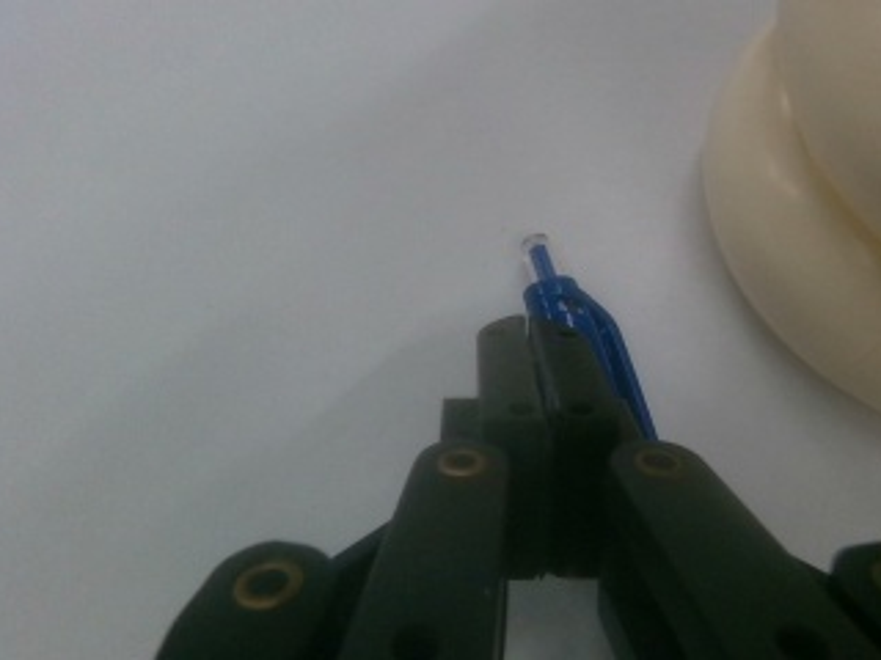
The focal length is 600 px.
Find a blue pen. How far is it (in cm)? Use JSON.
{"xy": [560, 303], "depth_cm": 9.8}
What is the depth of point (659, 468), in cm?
7.0
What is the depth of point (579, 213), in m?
0.129
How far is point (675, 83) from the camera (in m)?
0.144
